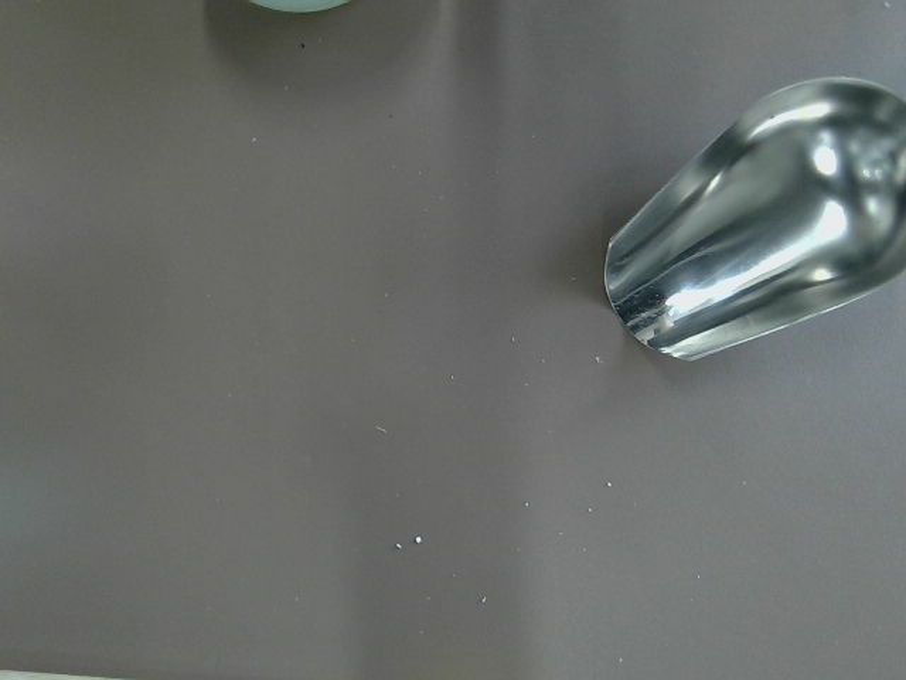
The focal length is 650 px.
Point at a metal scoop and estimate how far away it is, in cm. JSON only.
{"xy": [779, 227], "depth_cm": 28.8}
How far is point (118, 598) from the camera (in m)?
0.363
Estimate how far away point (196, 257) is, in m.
0.365
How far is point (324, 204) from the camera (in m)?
0.356
